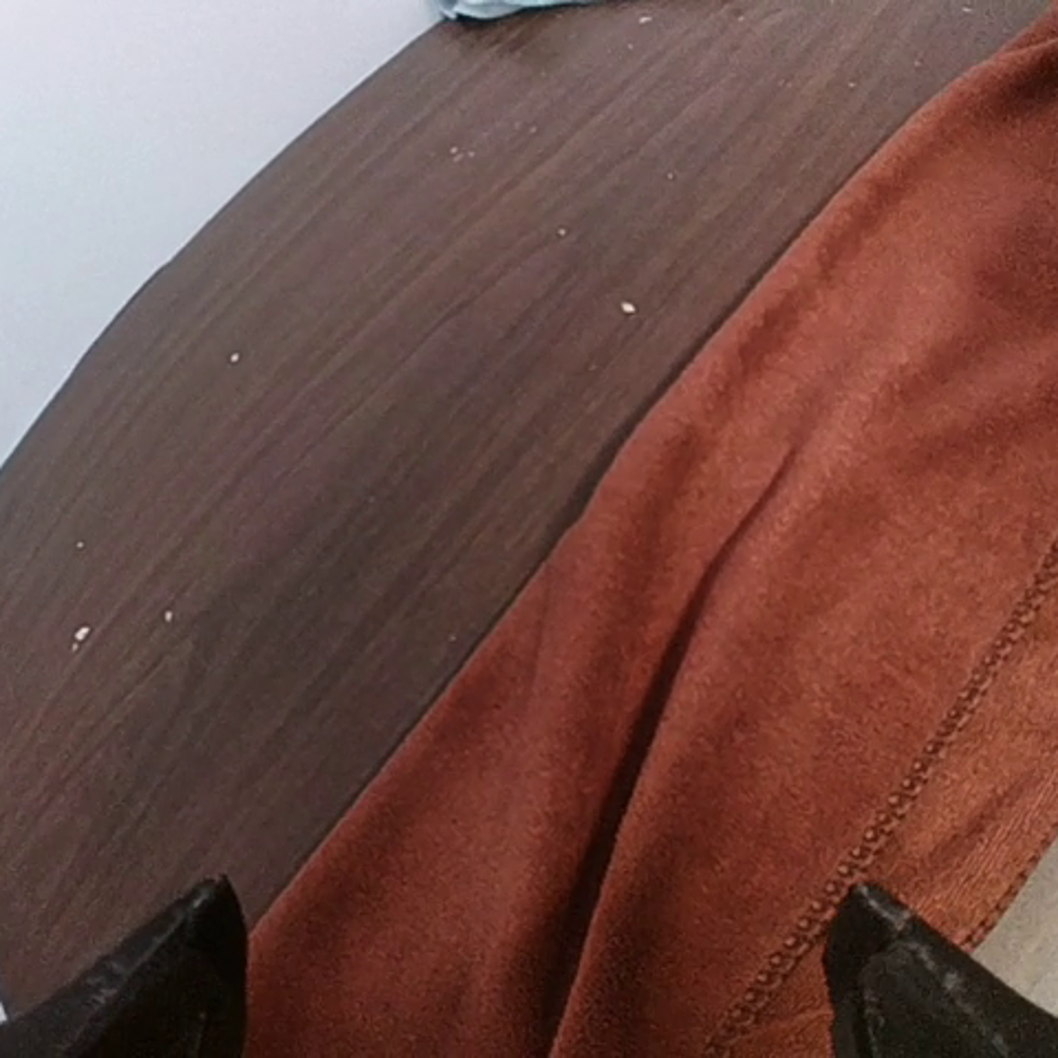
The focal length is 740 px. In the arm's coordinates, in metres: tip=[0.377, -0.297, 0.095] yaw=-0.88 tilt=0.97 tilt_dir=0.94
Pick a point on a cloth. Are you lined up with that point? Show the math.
Cloth: pixel (845, 633)
Where the gripper would land if it went straight down: (643, 928)
Gap right in the image ~ 0.053 m
Gap up in the image ~ 0.064 m
Image right, in the arm's axes = (cos(yaw), sin(yaw)) = (cos(-0.88), sin(-0.88)) = (0.637, -0.771)
Image up, in the arm's axes = (-sin(yaw), cos(yaw)) = (0.771, 0.637)
Move = gap right * image right + gap up * image up = 0.053 * (0.637, -0.771) + 0.064 * (0.771, 0.637) = (0.083, 0.000) m
Goal = tip + move = (0.377, -0.297) + (0.083, 0.000) = (0.460, -0.297) m
Distance to move = sqrt(0.083**2 + 0.000**2) = 0.083 m
Lined up (within 0.02 m)? 0.083 >= 0.02, so no
